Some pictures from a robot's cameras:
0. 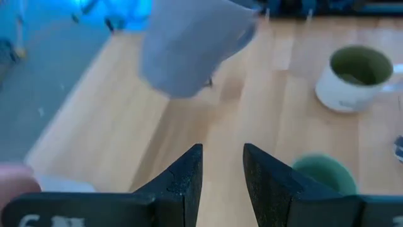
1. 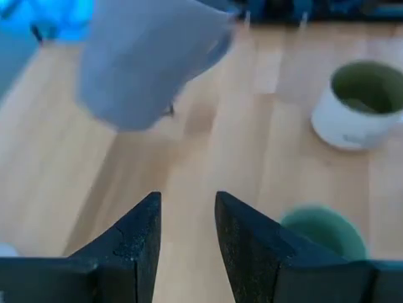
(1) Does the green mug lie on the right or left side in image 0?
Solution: right
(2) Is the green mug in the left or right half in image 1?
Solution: right
